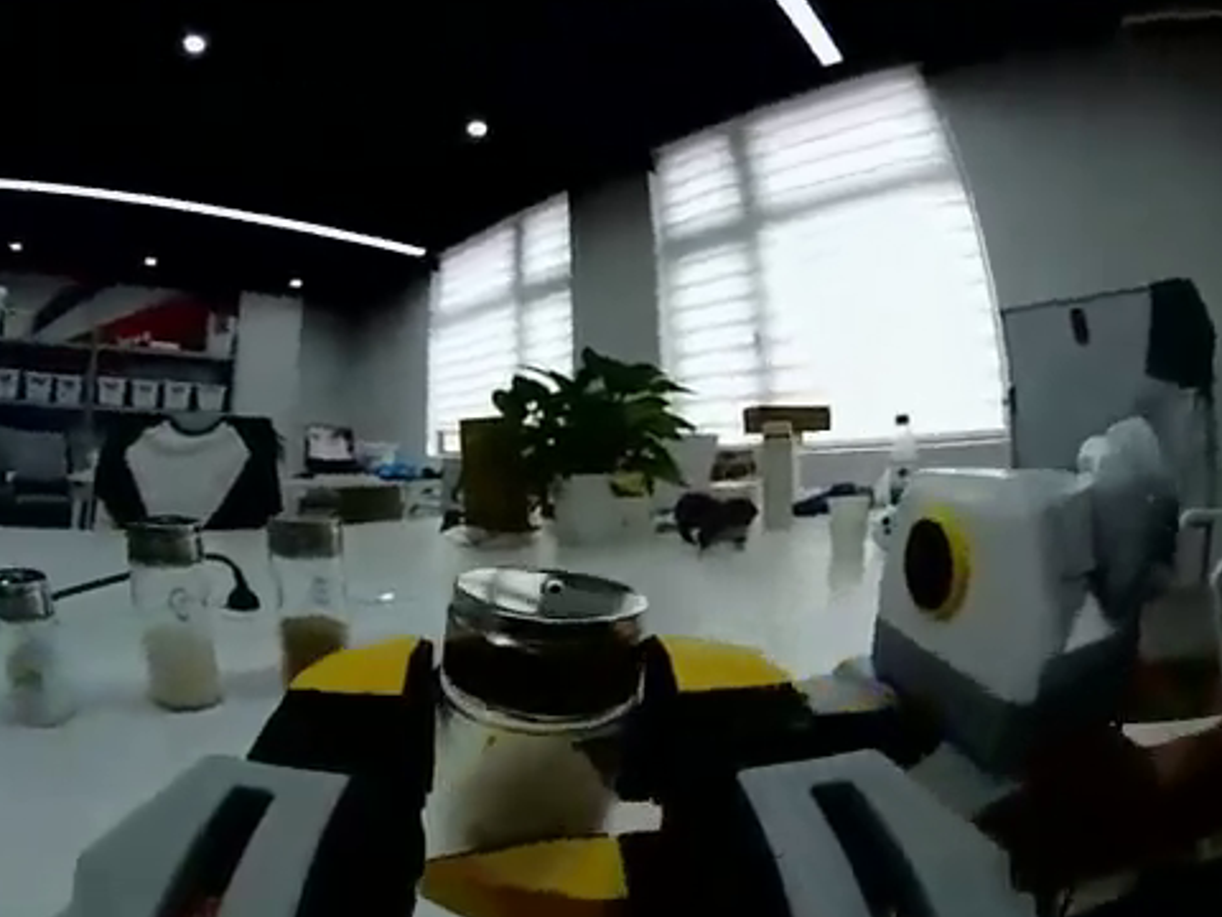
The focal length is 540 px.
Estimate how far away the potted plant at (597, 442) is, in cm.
100.8
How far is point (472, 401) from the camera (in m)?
4.10
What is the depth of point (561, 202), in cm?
351.5
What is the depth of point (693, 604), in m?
0.53
